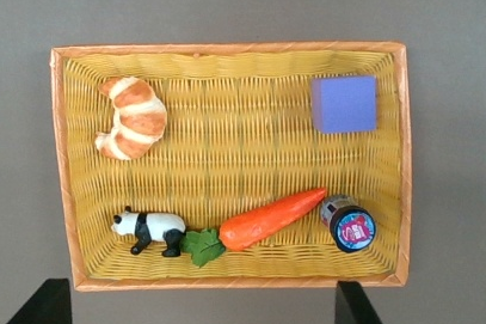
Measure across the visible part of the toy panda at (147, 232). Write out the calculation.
Real span ≈ 8.7 cm
Opposite edges: (113, 227), (181, 238)
Span in pixels = √((181 - 113)² + (238 - 227)²) = 69 px
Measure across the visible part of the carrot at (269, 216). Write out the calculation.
Real span ≈ 14.4 cm
Opposite edges: (222, 241), (325, 189)
Span in pixels = √((325 - 222)² + (241 - 189)²) = 115 px
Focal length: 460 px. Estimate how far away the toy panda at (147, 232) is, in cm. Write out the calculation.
Distance = focal length × real span / span in pixels = 460 × 8.7 / 69 = 58.0 cm
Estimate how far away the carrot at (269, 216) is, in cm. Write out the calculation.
Distance = focal length × real span / span in pixels = 460 × 14.4 / 115 = 57.6 cm
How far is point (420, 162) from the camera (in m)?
0.594
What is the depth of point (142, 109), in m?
0.543
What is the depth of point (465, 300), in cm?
61.6
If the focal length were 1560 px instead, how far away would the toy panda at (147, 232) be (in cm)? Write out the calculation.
Distance = focal length × real span / span in pixels = 1560 × 8.7 / 69 = 196.7 cm
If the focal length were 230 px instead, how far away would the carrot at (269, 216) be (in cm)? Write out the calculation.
Distance = focal length × real span / span in pixels = 230 × 14.4 / 115 = 28.8 cm
